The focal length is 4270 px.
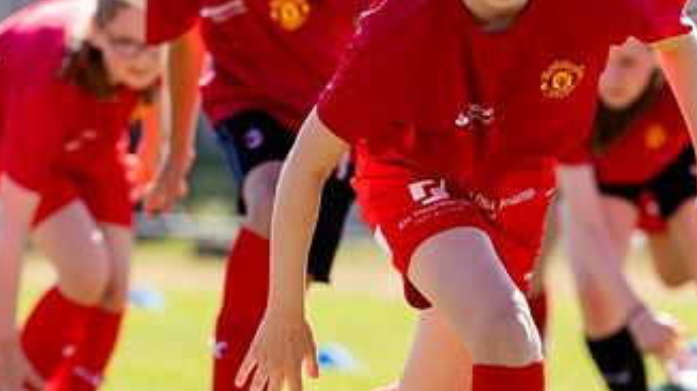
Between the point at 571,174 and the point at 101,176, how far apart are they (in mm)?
1759

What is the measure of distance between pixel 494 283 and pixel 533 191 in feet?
2.54

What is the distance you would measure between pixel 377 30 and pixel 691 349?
732 cm

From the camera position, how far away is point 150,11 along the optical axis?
1296cm

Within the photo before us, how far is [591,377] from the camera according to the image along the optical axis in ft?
67.5

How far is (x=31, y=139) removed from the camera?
1484 cm

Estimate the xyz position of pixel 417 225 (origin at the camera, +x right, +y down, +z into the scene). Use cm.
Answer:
(16, 7, 963)

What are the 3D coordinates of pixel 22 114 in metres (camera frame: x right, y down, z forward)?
(-1.14, -0.29, 15.00)

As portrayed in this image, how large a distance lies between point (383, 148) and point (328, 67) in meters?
3.05

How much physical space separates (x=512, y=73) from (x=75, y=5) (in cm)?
679

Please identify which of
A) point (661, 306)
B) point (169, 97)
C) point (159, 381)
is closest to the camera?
point (169, 97)

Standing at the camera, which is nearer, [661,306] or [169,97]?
[169,97]

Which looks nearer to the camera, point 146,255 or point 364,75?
point 364,75

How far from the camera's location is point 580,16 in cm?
955

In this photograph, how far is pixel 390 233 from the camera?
32.1 feet

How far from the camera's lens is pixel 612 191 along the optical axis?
53.7 ft

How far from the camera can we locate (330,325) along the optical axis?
2357cm

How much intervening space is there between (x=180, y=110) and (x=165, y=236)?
63.6 ft

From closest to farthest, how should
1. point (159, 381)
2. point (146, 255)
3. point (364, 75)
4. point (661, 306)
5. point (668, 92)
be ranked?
1. point (364, 75)
2. point (668, 92)
3. point (159, 381)
4. point (661, 306)
5. point (146, 255)

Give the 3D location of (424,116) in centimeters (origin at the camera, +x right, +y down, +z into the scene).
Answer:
(17, -18, 953)

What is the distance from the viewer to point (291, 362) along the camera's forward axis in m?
9.27

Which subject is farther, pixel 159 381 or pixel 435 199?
pixel 159 381

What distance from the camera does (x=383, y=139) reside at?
9.74m
